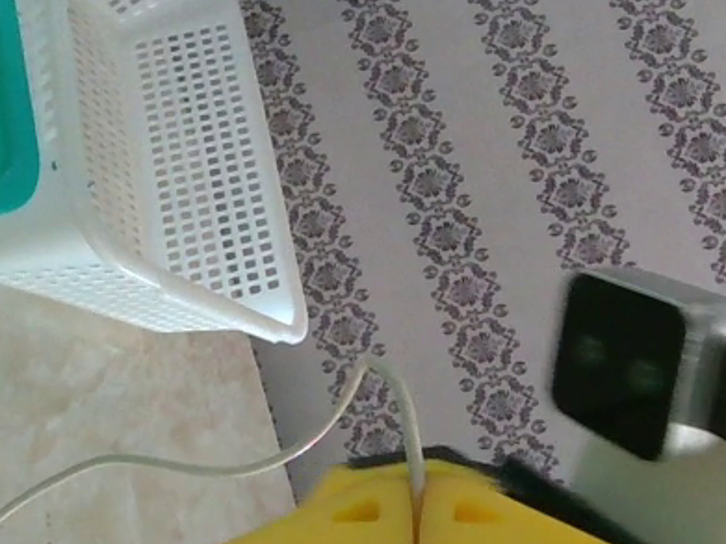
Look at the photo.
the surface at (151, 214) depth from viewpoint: 57.2 centimeters
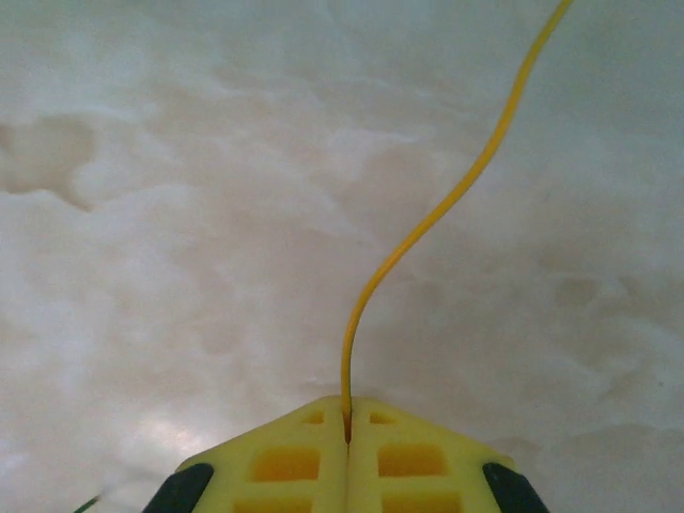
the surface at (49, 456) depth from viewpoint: 11.8 centimeters
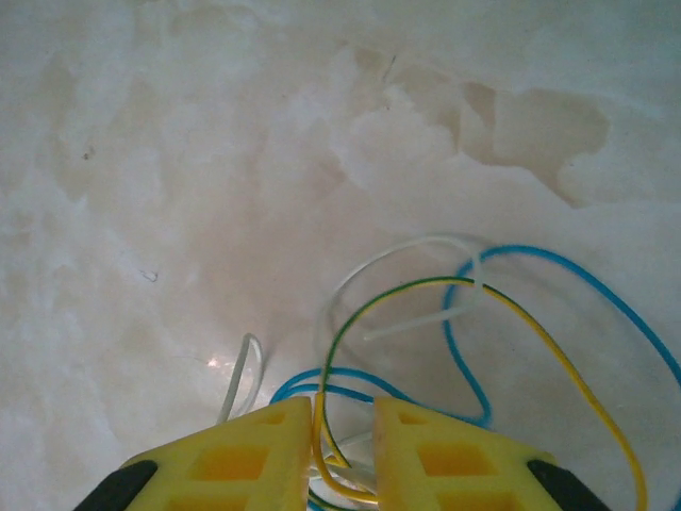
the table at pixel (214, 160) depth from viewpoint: 14.2 centimeters
